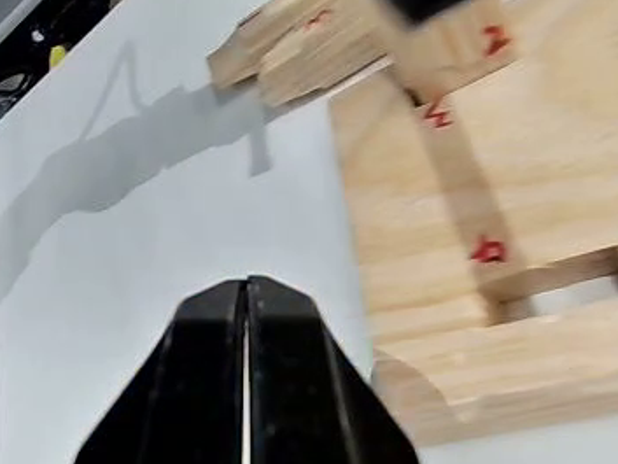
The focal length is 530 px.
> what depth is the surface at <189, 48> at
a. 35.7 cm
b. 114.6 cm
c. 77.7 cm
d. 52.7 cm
a.
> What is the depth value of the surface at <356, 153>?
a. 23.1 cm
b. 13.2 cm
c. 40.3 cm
a.
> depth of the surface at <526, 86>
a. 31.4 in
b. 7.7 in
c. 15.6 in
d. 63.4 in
b.
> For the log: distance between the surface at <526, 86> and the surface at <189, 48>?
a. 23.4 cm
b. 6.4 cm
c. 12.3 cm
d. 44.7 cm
a.
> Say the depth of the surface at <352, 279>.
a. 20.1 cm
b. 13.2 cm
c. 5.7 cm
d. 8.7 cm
a.
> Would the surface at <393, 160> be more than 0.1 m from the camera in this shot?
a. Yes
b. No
a.
